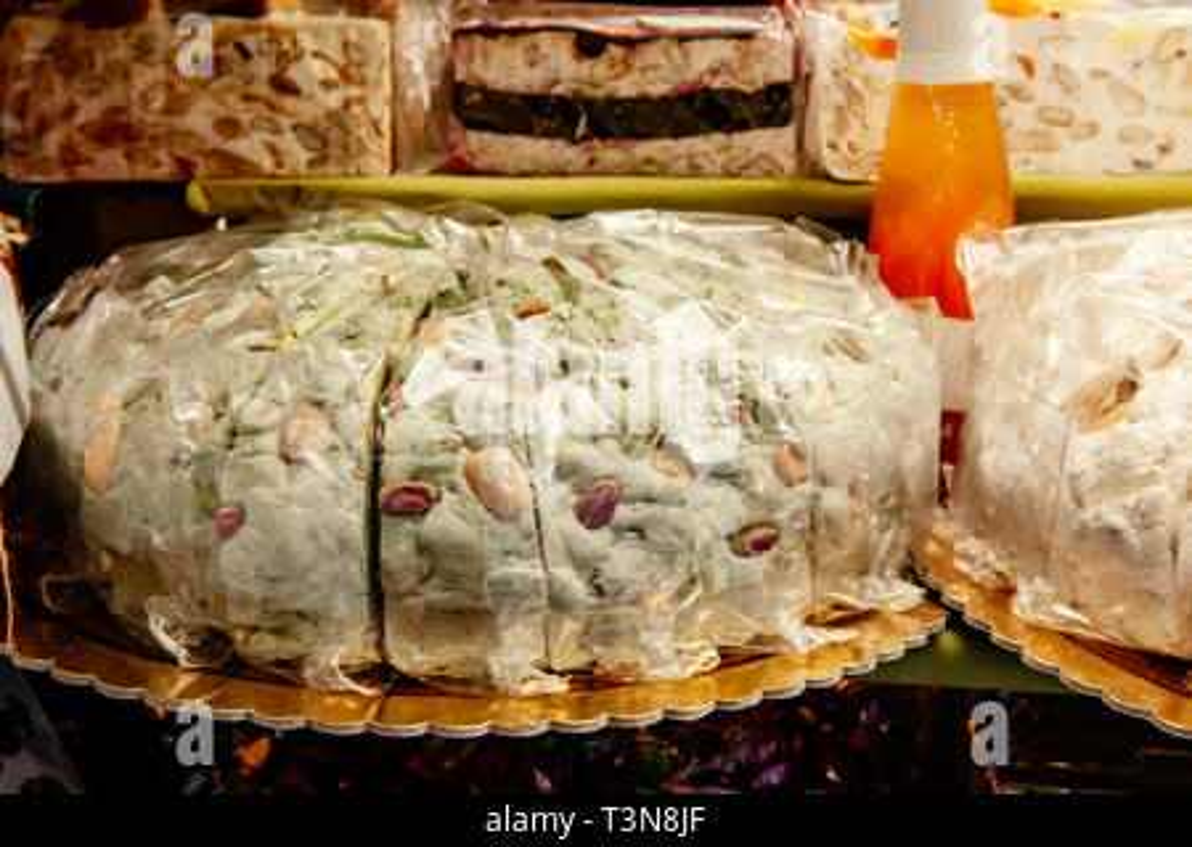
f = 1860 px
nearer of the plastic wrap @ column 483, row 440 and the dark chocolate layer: The plastic wrap
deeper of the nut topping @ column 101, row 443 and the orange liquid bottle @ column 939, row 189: The orange liquid bottle
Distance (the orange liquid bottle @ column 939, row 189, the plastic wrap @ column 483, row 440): 0.21 meters
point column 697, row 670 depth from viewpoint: 0.55 meters
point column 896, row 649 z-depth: 0.56 meters
